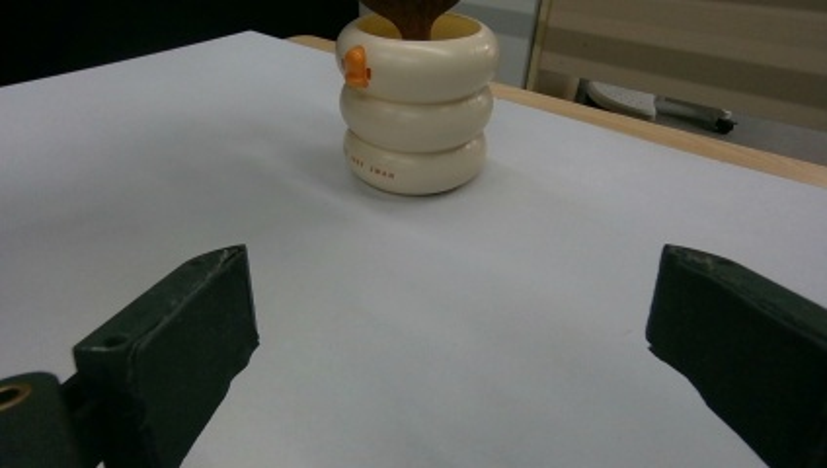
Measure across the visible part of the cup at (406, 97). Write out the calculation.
True span ~ 9.6 cm
Opposite edges: (340, 97), (492, 97)
Span in pixels = 492 - 340 = 152 px
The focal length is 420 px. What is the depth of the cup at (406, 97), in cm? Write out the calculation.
Depth = focal length * true span / span in pixels = 420 * 9.6 / 152 = 26.5 cm
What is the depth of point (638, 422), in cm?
17.1
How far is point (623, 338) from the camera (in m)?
0.203
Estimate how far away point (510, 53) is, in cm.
141.2
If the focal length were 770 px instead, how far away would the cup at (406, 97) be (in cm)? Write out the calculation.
Depth = focal length * true span / span in pixels = 770 * 9.6 / 152 = 48.6 cm
